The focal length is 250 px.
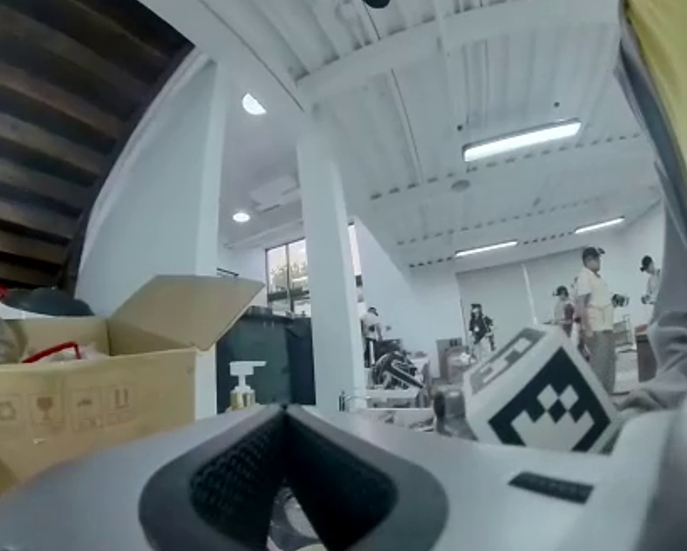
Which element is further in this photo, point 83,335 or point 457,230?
point 457,230

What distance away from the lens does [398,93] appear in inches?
70.94

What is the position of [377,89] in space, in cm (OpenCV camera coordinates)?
(32.3, -140.8, 175.4)

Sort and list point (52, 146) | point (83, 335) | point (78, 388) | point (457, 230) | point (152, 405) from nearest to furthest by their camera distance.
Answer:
point (78, 388) < point (152, 405) < point (83, 335) < point (52, 146) < point (457, 230)

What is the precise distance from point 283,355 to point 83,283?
1674 millimetres

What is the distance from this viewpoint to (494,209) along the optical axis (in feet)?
12.868

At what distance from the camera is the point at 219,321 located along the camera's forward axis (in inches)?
20.57

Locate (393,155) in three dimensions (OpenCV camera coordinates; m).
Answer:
(0.552, -1.219, 2.543)

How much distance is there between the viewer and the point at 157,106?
4.152ft

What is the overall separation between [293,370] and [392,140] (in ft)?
7.201

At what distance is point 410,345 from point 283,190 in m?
4.521

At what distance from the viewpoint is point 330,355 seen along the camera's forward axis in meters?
1.420

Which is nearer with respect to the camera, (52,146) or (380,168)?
(52,146)

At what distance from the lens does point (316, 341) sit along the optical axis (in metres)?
1.467

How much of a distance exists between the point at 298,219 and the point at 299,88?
4.958m

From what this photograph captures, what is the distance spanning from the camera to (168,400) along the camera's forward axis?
1.174 feet

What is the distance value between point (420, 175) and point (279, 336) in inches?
99.00

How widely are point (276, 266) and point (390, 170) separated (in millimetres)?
4991

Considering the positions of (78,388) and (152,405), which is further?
(152,405)

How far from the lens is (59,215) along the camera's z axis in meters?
1.036

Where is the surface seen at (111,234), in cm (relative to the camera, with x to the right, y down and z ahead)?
(-144.3, -28.4, 116.8)

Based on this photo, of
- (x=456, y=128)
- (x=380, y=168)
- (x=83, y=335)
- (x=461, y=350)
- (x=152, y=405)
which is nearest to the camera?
(x=152, y=405)

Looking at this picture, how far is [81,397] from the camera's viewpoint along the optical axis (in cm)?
21.7
